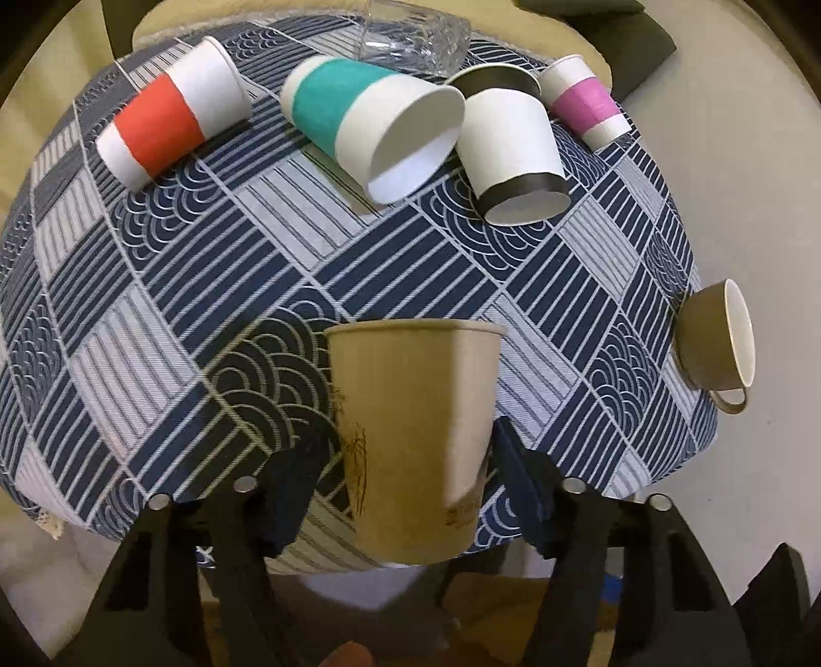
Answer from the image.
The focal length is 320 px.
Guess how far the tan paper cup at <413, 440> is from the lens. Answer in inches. 3.6 in
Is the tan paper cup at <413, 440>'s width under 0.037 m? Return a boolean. False
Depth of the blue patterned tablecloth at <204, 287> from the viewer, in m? 0.137 m
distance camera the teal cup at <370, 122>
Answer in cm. 11.0 cm
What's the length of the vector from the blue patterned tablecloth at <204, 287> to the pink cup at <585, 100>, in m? 0.330 m
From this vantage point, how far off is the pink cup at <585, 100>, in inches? 7.5 in
